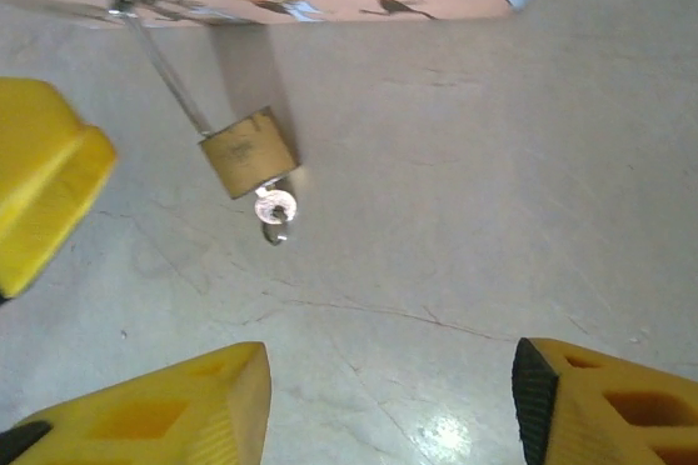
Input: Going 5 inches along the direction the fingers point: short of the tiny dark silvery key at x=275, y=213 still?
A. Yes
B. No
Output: B. No
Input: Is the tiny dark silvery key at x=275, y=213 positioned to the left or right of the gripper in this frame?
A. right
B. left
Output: B. left
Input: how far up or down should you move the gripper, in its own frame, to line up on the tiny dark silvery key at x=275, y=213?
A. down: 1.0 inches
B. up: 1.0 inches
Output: A. down: 1.0 inches
